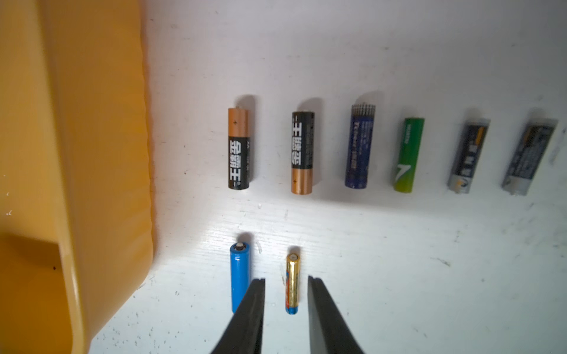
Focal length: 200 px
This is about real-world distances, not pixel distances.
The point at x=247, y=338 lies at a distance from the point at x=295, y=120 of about 9.7 cm.
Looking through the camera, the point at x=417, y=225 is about 13.4 cm away.
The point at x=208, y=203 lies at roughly 14.4 cm from the camera.
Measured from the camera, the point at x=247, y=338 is 6.6 cm away.
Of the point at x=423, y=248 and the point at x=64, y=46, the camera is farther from the point at x=423, y=248.
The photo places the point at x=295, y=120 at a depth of 11.7 cm.
